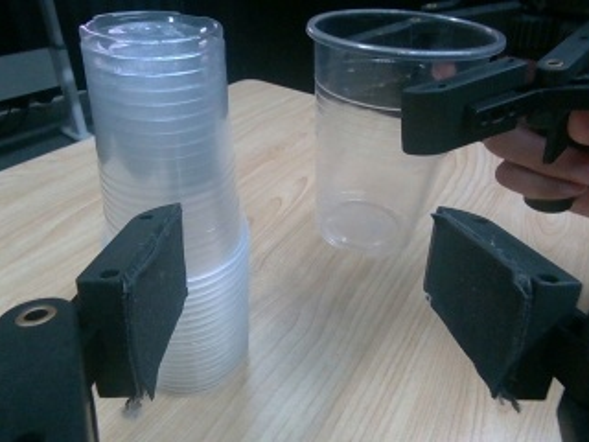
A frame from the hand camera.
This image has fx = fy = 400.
Find the depth of the spot at (x=275, y=301). A rough figure will do. The distance from the camera to the spot at (x=275, y=301) comes out to 28 cm.
Compute the norm of the vector from the spot at (x=173, y=58) to the spot at (x=275, y=301). A rough figure will do. The spot at (x=173, y=58) and the spot at (x=275, y=301) sit about 19 cm from each other.
depth of the spot at (x=15, y=120)
A rough figure will do. The z-distance from the camera to the spot at (x=15, y=120) is 173 cm.
